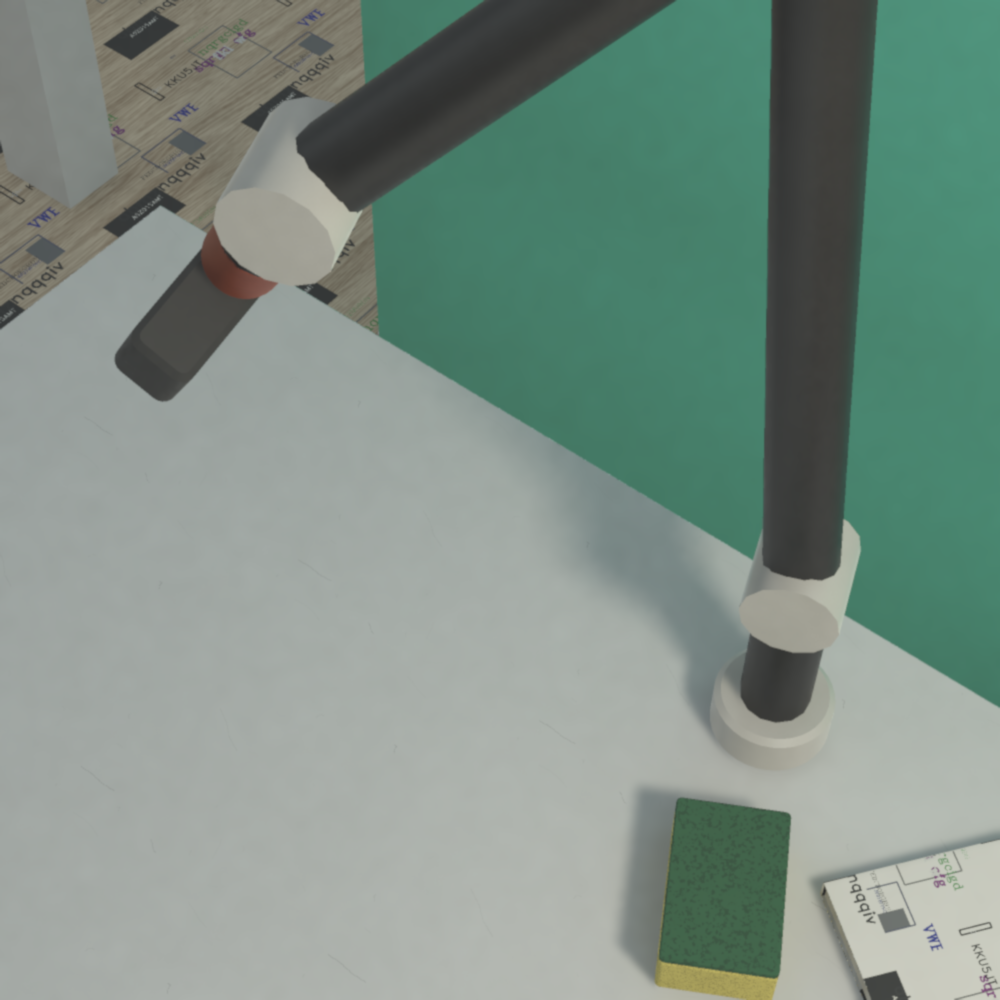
The spot at (62, 343) and the sponge @ (724, 900): which of them is farther from the lens?
A. the sponge @ (724, 900) B. the spot at (62, 343)
B. the spot at (62, 343)
I'd like the distance from the camera to the spot at (907, 913).
A. 10.51 m B. 5.04 m C. 1.16 m D. 2.42 m
C. 1.16 m
Give the depth of the spot at (25, 270) relative to the camera.
A. 2.37 m B. 1.15 m
A. 2.37 m
How far from the camera would you say the spot at (933, 84) is?
A. 0.74 m B. 1.32 m C. 0.41 m D. 0.23 m
B. 1.32 m
Give me the range from the camera to the spot at (719, 381).
A. 1.14 m B. 1.67 m
B. 1.67 m
How much distance lies between the spot at (719, 381) and the sponge @ (724, 900), point to point?
A. 1.01 m B. 0.63 m
B. 0.63 m
Range to the spot at (722, 781)?
A. 1.23 m B. 0.57 m C. 2.68 m D. 5.82 m
A. 1.23 m
